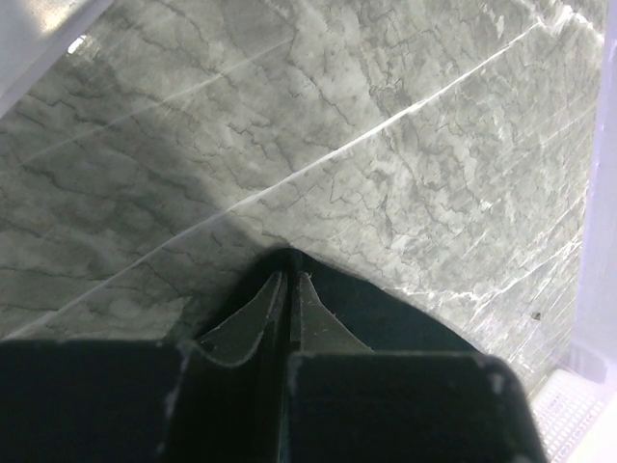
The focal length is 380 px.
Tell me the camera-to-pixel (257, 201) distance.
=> About 13.1cm from the camera.
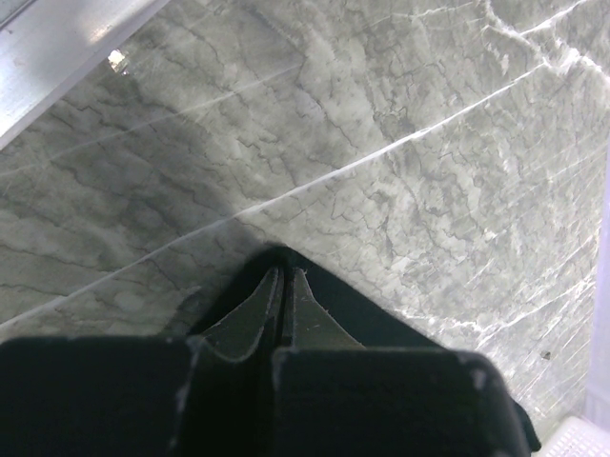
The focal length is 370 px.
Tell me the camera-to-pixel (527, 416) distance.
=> About 53.9cm from the camera.
